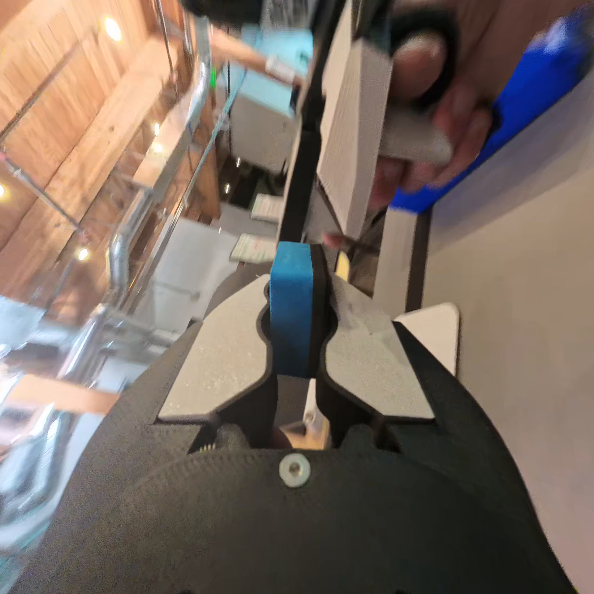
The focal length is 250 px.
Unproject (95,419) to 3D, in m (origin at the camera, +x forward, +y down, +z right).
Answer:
(3.167, 1.551, -2.561)

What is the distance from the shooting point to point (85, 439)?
10.174 feet

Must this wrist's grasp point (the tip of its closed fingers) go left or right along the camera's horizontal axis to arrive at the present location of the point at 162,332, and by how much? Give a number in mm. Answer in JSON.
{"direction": "left", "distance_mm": 2193}

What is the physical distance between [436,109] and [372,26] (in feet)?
0.22

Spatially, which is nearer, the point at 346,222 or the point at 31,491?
the point at 346,222

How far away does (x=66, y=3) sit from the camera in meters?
2.27

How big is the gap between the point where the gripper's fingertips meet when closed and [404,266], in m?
0.45

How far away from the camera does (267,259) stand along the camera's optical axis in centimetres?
153.5

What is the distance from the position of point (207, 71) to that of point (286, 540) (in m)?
5.06

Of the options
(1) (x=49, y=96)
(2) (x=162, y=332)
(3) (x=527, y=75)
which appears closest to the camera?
(3) (x=527, y=75)

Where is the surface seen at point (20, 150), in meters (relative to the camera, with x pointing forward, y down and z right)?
(2.286, -1.347, -2.536)

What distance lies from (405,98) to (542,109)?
368 mm

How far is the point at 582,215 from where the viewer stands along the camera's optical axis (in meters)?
0.24

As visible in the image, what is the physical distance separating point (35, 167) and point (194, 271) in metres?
2.40

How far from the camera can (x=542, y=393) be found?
231 mm

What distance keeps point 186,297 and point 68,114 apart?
2.70 metres

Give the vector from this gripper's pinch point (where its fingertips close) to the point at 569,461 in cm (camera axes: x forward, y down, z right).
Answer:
(5.8, 14.2, 21.9)

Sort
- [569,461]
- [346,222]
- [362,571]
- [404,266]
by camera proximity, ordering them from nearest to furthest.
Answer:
[362,571]
[346,222]
[569,461]
[404,266]

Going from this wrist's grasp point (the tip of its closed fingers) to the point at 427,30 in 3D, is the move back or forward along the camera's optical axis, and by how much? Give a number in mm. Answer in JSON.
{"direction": "back", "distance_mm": 46}

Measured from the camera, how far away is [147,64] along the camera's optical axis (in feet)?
10.77

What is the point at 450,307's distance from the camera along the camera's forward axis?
36.6 centimetres

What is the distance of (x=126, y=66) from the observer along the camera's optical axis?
3171 millimetres

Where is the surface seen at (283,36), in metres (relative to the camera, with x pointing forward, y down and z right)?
(4.622, -4.823, -0.244)

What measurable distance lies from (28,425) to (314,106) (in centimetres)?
338.9

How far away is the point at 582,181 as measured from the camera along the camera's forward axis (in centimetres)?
25.2

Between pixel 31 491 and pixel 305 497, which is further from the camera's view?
pixel 31 491

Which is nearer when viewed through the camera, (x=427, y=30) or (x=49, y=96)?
(x=427, y=30)
